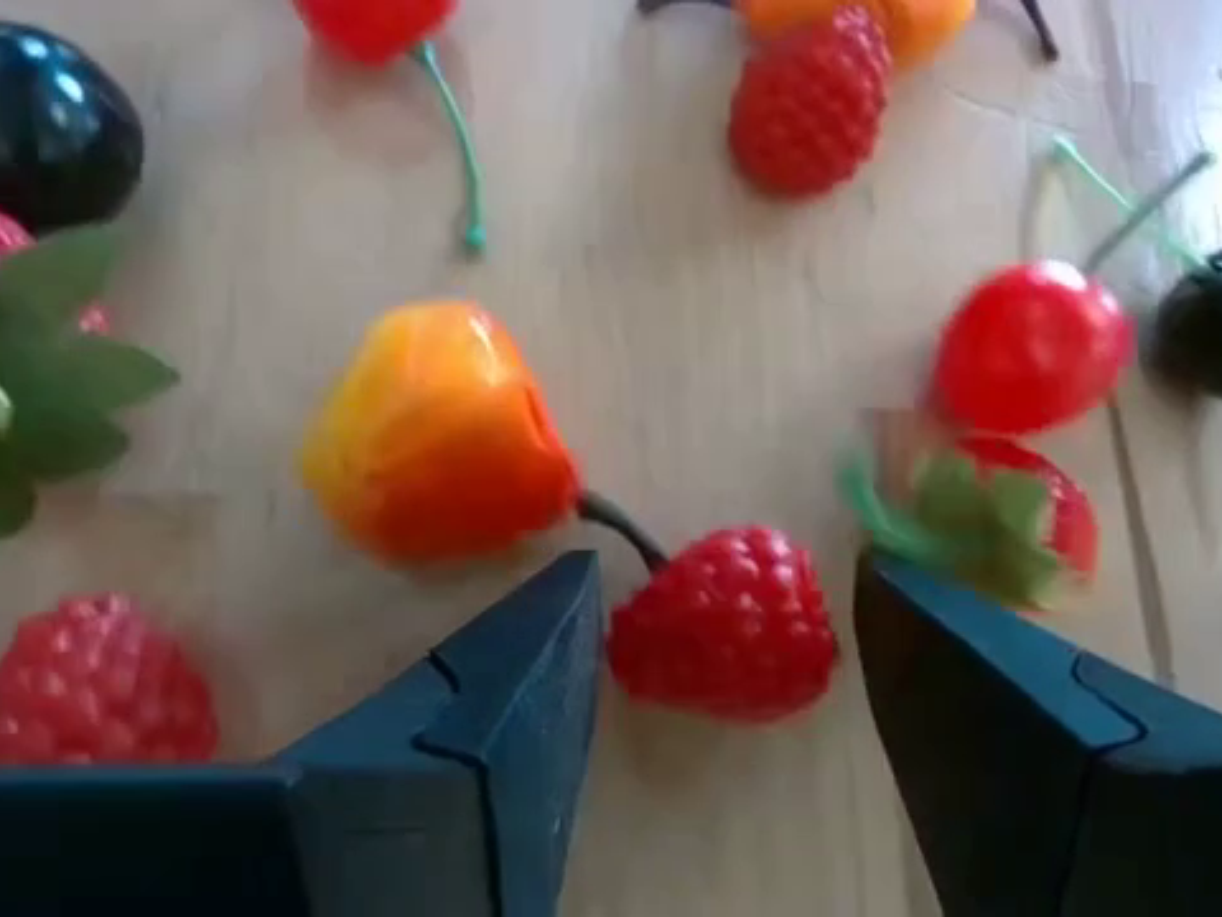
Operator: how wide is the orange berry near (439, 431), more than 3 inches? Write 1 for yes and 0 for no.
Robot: 0
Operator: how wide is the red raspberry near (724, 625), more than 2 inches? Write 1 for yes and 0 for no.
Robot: 0
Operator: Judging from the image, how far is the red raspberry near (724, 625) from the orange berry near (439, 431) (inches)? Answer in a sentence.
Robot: The straight-line distance between the red raspberry near (724, 625) and the orange berry near (439, 431) is 1.6 inches.
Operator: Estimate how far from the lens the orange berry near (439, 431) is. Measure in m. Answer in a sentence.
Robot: In camera coordinates, the orange berry near (439, 431) has a depth of 0.089 metres.
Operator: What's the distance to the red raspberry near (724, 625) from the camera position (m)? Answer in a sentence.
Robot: Along the camera's viewing axis, the red raspberry near (724, 625) is 0.100 metres out.
